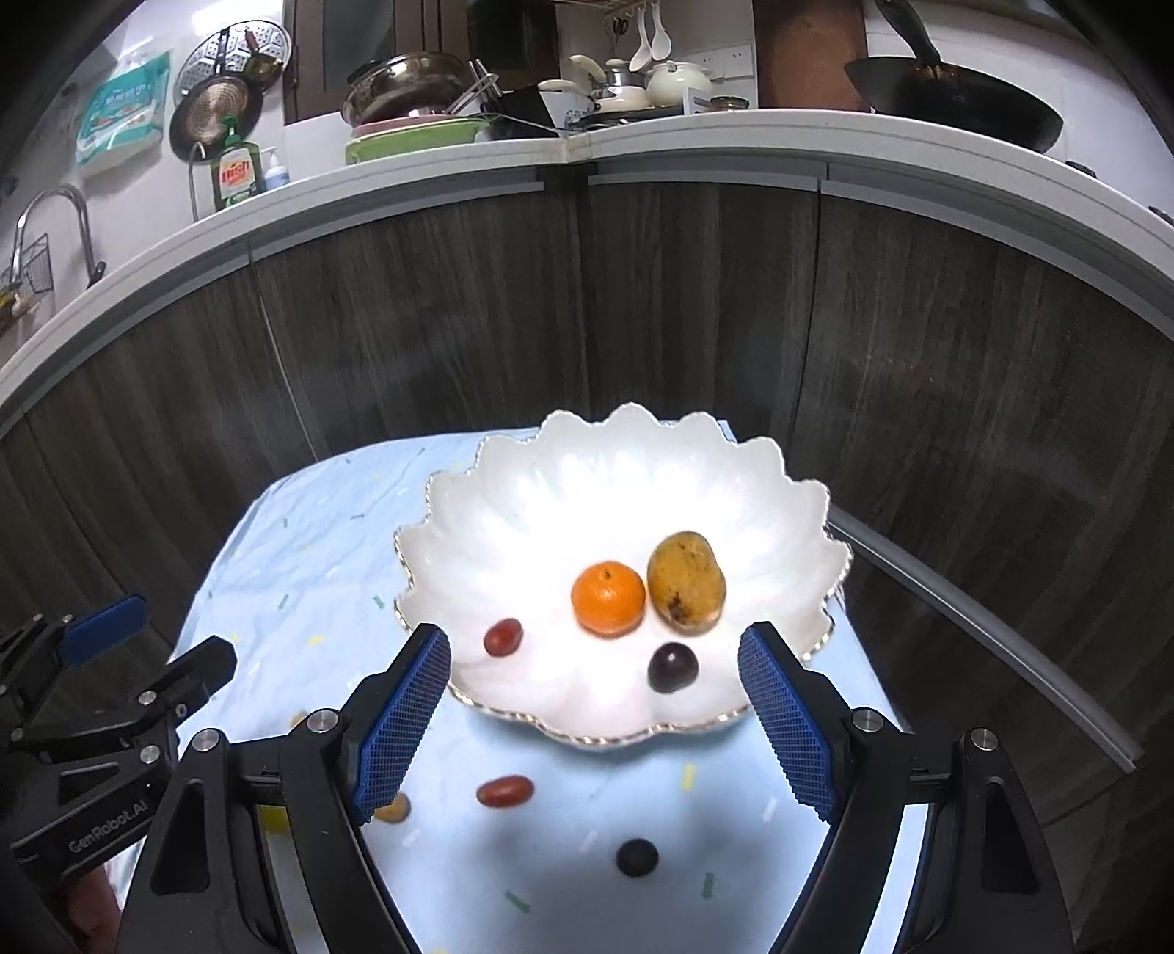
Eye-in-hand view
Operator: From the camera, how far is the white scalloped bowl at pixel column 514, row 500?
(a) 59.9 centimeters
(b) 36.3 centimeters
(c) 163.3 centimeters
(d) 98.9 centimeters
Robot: (b)
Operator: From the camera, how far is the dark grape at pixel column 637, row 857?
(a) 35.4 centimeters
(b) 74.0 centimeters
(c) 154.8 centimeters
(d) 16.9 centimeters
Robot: (d)
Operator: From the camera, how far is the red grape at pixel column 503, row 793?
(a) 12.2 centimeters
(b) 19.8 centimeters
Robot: (b)
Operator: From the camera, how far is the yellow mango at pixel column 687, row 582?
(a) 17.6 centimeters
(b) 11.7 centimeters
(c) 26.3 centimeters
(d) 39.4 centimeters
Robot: (c)
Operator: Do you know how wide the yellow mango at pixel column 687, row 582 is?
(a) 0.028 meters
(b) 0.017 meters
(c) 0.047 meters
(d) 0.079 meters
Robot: (c)
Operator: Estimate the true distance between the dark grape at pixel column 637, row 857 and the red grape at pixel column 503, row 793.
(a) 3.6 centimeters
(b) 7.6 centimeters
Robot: (b)
